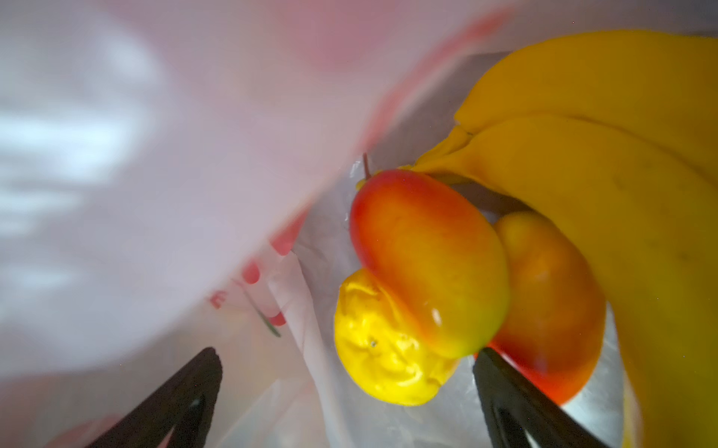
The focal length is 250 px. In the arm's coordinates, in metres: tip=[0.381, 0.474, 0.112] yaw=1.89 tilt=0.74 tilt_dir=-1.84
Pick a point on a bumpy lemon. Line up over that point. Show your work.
Bumpy lemon: at (397, 370)
Going straight down, the gripper lands at: (385, 334)
Offset right in the picture ≈ 0.005 m
Offset up in the picture ≈ -0.015 m
Picture right, in the arm's axes = (cos(yaw), sin(yaw)) = (cos(1.89), sin(1.89)) = (-0.314, 0.949)
Picture up, in the arm's axes = (-sin(yaw), cos(yaw)) = (-0.949, -0.314)
Move = offset right · picture right + offset up · picture up = 0.005 · (-0.314, 0.949) + (-0.015) · (-0.949, -0.314) = (0.013, 0.009) m
Goal = tip + move = (0.381, 0.474) + (0.013, 0.009) = (0.394, 0.483) m
Distance to move = √(0.013² + 0.009²) = 0.016 m
Already lined up (within 0.02 m)? 0.016 < 0.02, so yes
